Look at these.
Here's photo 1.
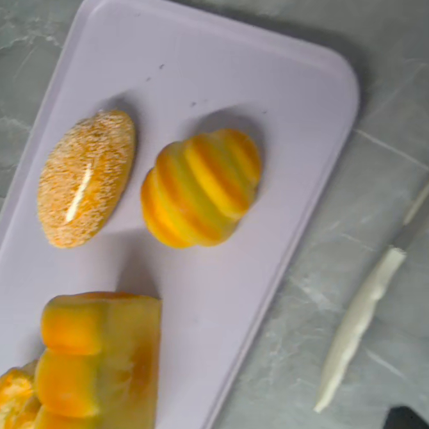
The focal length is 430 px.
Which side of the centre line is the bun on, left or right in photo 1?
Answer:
left
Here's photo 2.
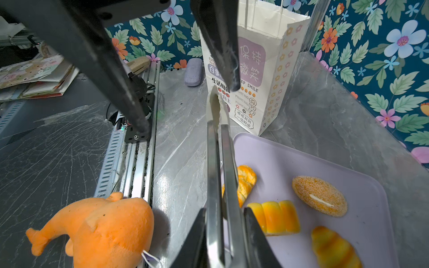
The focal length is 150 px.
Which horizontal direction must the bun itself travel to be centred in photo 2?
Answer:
left
